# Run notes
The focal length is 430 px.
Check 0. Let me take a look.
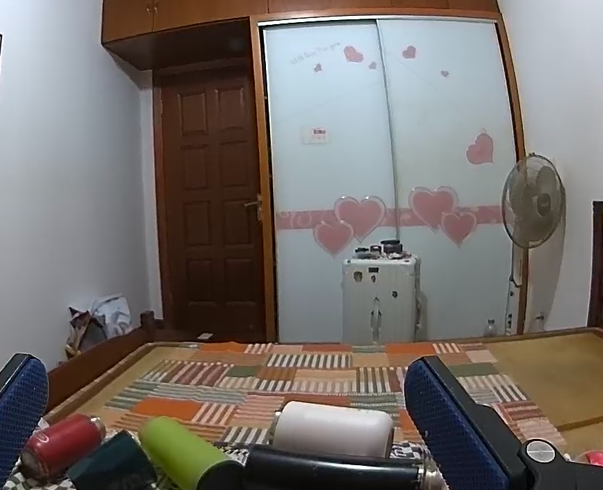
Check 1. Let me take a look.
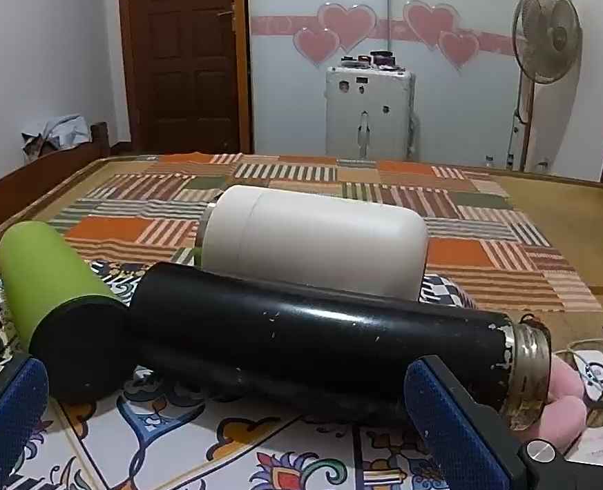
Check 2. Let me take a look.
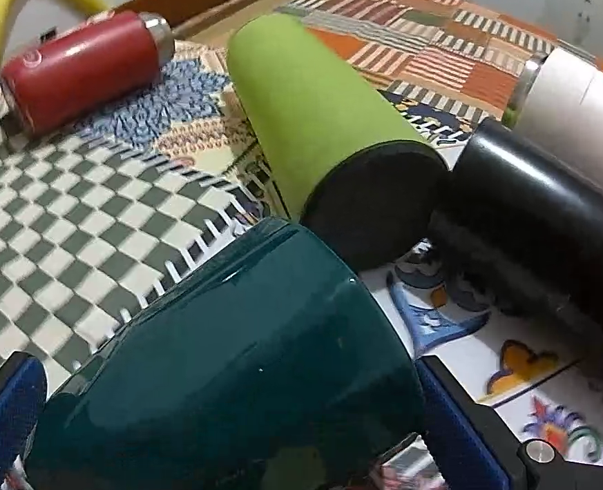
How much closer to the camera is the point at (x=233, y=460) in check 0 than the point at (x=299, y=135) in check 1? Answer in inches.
68.3
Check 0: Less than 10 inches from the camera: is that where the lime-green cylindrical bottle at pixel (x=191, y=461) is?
no
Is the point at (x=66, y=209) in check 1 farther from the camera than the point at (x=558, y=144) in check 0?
no
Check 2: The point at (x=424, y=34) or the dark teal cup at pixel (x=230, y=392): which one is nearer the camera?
dark teal cup at pixel (x=230, y=392)
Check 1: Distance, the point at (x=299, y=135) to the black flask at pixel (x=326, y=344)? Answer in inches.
80.5
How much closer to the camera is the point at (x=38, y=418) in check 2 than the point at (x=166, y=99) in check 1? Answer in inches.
99.8
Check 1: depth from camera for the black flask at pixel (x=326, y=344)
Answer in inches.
7.1
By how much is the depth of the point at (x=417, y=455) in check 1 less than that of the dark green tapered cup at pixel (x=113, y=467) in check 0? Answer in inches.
7.5
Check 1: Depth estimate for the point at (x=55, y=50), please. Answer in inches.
72.5
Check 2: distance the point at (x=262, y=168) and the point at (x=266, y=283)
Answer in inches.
5.8
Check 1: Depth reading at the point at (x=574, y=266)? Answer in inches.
29.6
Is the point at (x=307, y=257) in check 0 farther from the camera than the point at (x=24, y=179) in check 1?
yes
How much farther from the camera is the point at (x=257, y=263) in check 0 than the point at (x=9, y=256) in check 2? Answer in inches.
111.0
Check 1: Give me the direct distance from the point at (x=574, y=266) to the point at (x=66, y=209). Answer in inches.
46.2
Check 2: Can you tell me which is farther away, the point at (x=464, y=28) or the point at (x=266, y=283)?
point at (x=464, y=28)
